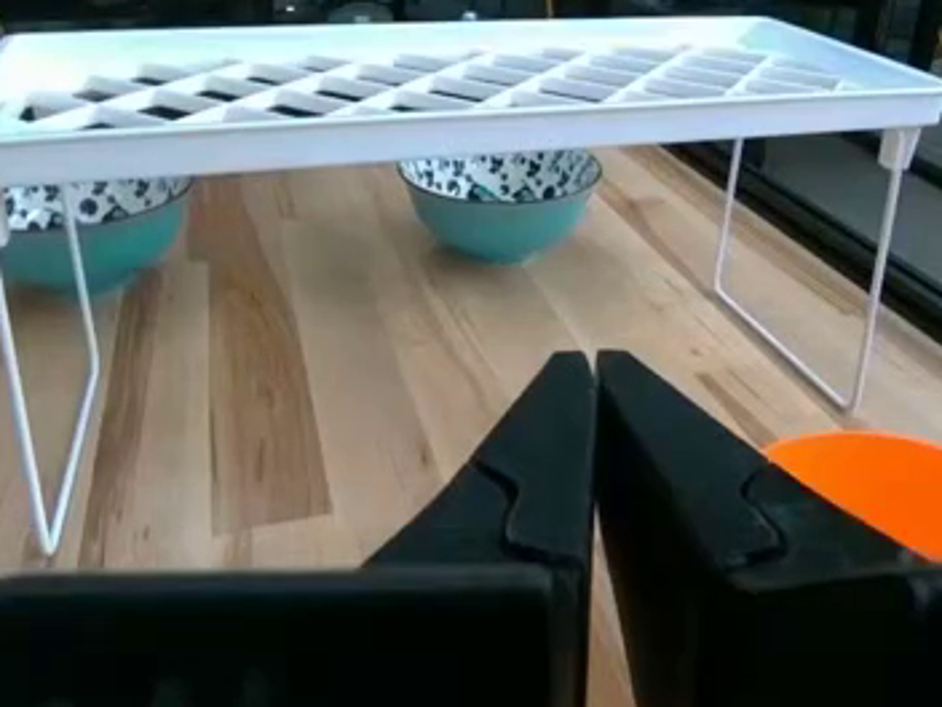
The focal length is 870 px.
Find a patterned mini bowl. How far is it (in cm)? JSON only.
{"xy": [496, 204], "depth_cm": 47.5}
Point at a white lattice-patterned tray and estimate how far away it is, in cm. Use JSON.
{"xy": [81, 105], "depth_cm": 30.2}
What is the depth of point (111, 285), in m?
0.461
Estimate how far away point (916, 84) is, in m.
0.348
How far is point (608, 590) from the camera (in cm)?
29.1
